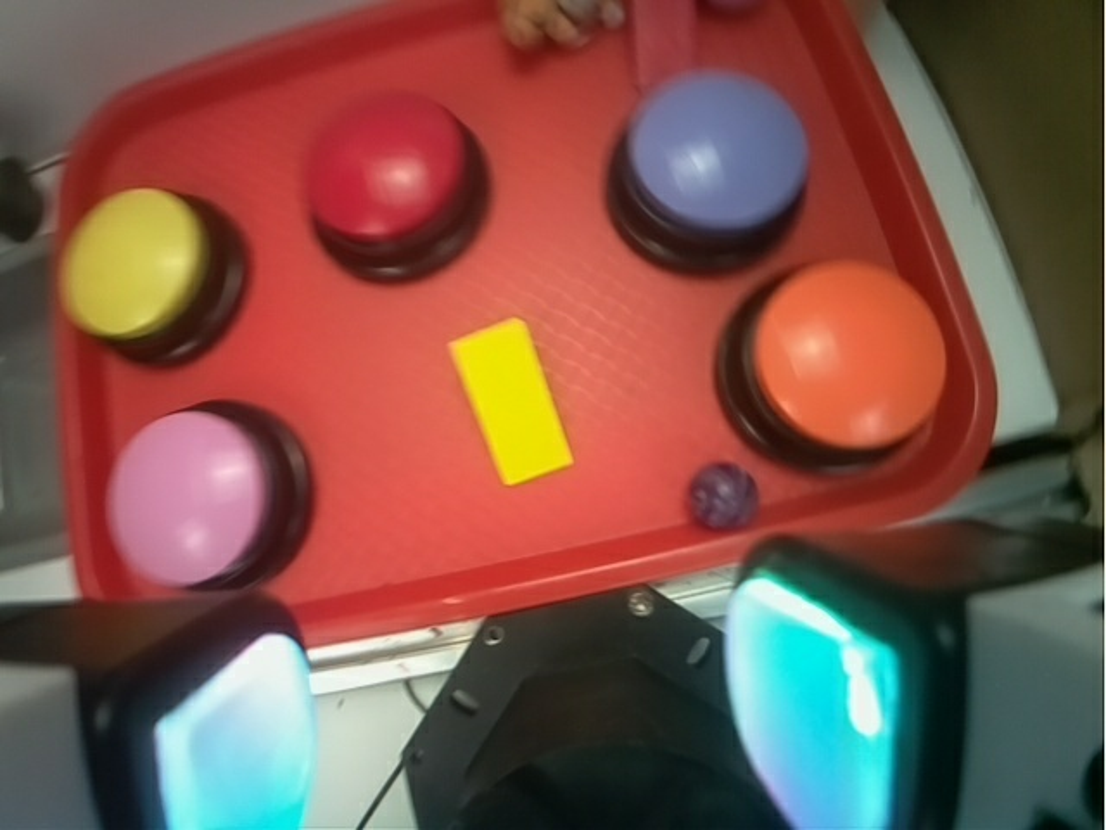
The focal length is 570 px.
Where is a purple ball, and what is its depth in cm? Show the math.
Position in the image: (723, 493)
Endpoints: (688, 496), (757, 496)
Size in pixels = 757 - 688 = 69 px
True size ≈ 2.6 cm
Depth = focal length * true size / size in pixels = 570 * 2.6 / 69 = 21.5 cm
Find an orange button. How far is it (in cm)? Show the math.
Position in the image: (847, 346)
Endpoints: (754, 355), (944, 355)
Size in pixels = 944 - 754 = 190 px
True size ≈ 7.2 cm
Depth = focal length * true size / size in pixels = 570 * 7.2 / 190 = 21.6 cm
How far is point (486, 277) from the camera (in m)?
0.259
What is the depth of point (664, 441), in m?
0.242
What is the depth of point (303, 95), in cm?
28.4
